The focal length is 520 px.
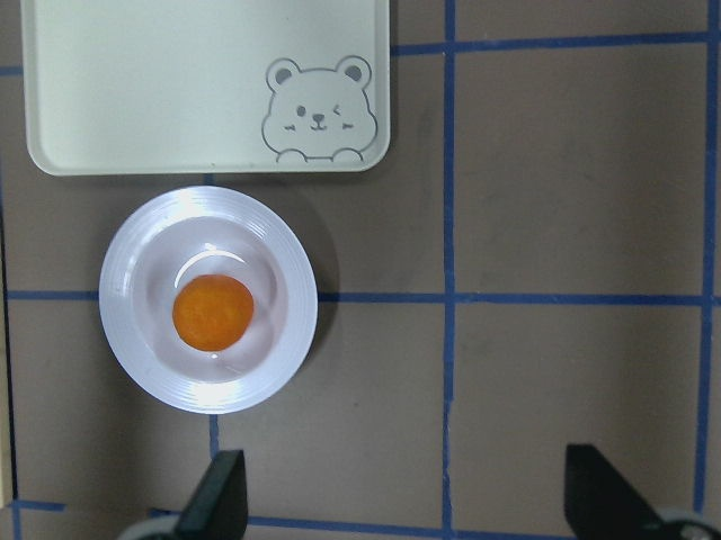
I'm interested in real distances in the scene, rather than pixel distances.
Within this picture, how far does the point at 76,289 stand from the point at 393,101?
39.0 cm

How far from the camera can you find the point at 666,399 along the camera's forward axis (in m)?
0.494

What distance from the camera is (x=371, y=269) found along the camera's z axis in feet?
1.705

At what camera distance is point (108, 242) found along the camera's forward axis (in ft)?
1.809

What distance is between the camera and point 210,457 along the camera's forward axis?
0.554 meters

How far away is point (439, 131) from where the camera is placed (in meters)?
0.502

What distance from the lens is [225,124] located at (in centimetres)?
52.5

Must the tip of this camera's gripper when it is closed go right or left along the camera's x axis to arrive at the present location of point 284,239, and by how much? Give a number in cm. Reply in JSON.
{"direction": "left", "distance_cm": 9.0}

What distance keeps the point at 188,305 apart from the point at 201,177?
0.466 ft

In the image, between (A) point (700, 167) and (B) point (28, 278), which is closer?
(A) point (700, 167)

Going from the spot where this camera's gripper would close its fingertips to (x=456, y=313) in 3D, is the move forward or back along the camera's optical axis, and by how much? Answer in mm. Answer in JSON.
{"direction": "forward", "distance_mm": 353}

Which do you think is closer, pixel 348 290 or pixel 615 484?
pixel 615 484

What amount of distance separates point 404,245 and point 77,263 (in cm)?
35.1

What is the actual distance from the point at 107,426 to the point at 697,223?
0.633m

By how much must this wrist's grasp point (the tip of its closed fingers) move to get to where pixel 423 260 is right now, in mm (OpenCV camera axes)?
(44, -66, 353)

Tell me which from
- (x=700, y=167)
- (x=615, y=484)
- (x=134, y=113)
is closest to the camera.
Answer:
(x=615, y=484)

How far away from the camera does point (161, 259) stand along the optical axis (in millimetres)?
527

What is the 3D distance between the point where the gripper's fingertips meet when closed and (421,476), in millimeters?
401

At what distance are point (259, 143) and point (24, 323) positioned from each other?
0.330 metres

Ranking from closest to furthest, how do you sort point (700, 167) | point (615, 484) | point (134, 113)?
point (615, 484)
point (700, 167)
point (134, 113)

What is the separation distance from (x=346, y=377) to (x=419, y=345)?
0.268ft

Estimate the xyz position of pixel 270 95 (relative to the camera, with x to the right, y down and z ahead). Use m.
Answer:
(-0.096, -0.171, 0.517)

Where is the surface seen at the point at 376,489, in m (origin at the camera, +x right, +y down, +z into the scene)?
(0.010, 0.229, 0.534)

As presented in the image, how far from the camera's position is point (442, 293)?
0.513 m

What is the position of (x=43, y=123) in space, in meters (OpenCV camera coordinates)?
(-0.342, -0.152, 0.547)

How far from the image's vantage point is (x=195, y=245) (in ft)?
1.732

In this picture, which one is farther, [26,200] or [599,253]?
[26,200]
